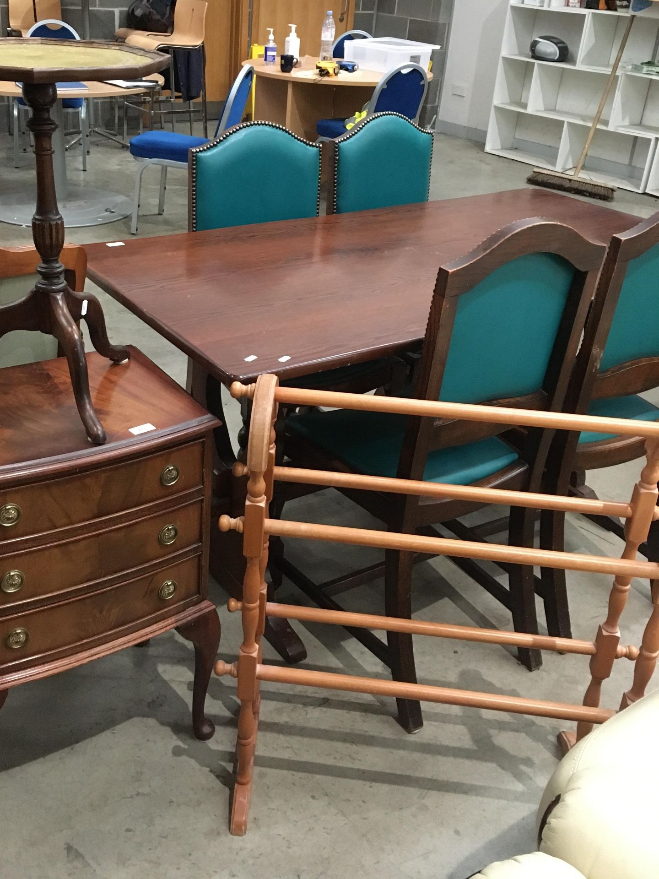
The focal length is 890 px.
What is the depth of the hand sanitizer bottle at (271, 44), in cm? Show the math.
Endpoints: (271, 28), (270, 63)
Physical size ≈ 22.4 cm
Apparent size = √((271 − 270)² + (63 − 28)²) = 35 px
Depth = focal length × physical size / apparent size = 890 × 22.4 / 35 = 569.6 cm
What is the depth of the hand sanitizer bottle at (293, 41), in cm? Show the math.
Endpoints: (295, 24), (293, 57)
Physical size ≈ 19.6 cm
Apparent size = √((295 − 293)² + (57 − 24)²) = 33 px
Depth = focal length × physical size / apparent size = 890 × 19.6 / 33 = 528.6 cm
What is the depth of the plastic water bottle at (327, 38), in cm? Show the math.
Endpoints: (330, 10), (325, 60)
Physical size ≈ 31.4 cm
Apparent size = √((330 − 325)² + (60 − 10)²) = 50 px
Depth = focal length × physical size / apparent size = 890 × 31.4 / 50 = 558.9 cm
